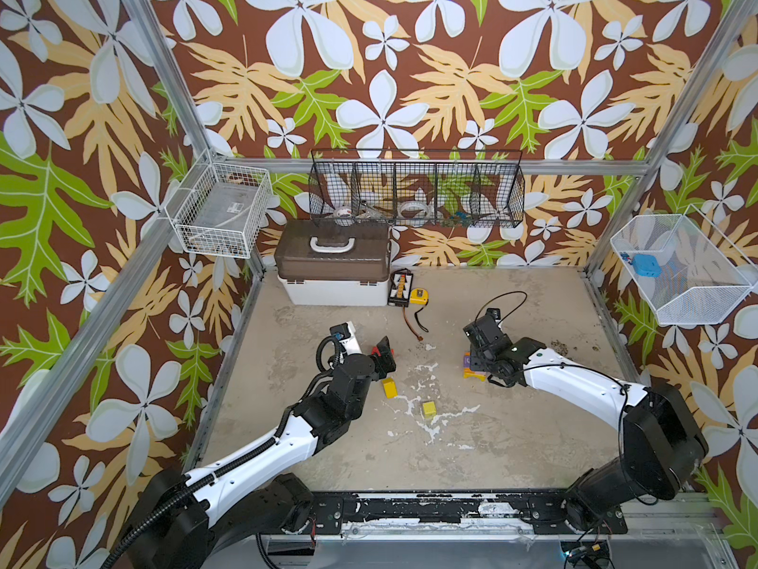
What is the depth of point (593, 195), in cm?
103.9
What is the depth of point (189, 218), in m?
0.823
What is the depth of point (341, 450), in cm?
84.8
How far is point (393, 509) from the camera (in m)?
0.767
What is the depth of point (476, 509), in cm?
76.9
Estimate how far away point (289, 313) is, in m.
1.110
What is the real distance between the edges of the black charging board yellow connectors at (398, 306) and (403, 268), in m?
0.156
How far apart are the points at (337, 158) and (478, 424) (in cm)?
79.6
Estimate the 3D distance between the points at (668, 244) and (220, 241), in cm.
111.4
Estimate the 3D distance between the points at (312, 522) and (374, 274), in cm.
62.6
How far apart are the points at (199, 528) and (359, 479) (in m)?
0.460
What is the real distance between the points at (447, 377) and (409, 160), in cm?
60.3
